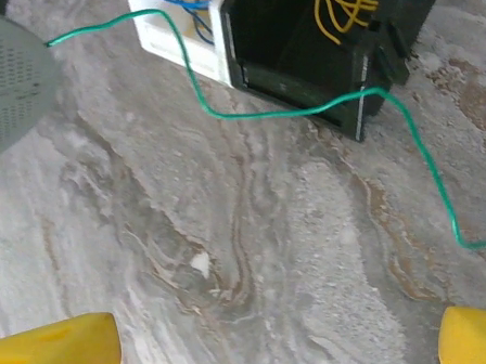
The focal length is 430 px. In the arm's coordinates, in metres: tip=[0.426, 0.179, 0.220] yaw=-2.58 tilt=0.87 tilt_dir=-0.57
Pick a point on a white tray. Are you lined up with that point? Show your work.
White tray: at (192, 46)
Where the gripper would land, going straight down: (424, 315)
Offset right in the picture ≈ -0.149 m
Offset up in the picture ≈ 0.214 m
Picture right, in the arm's axes = (cos(yaw), sin(yaw)) = (cos(-2.58), sin(-2.58)) = (-0.846, -0.533)
Picture up, in the arm's axes = (-sin(yaw), cos(yaw)) = (0.533, -0.846)
Move = offset right · picture right + offset up · picture up = -0.149 · (-0.846, -0.533) + 0.214 · (0.533, -0.846) = (0.240, -0.102) m
Target = tip + move = (0.426, 0.179) + (0.240, -0.102) = (0.666, 0.077) m
Length of the move = √(0.240² + (-0.102)²) = 0.261 m
Lined up (within 0.02 m)? 0.261 ≥ 0.02, so no
